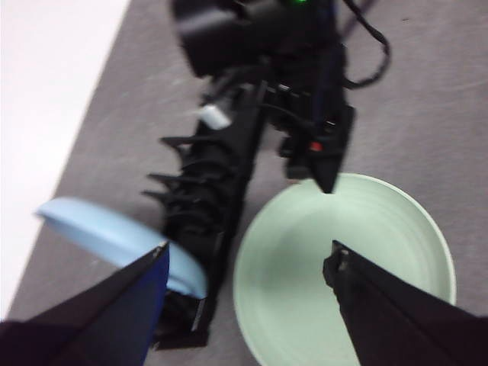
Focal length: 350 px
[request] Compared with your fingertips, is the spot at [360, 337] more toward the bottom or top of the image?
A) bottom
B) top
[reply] A) bottom
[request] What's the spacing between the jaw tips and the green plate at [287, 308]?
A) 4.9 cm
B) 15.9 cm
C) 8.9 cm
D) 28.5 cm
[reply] D) 28.5 cm
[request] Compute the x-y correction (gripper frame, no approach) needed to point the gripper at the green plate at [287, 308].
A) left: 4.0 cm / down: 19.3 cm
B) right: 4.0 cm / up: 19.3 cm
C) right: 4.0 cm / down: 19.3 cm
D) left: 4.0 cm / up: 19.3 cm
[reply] C) right: 4.0 cm / down: 19.3 cm
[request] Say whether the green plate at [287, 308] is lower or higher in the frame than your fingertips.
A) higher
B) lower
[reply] B) lower
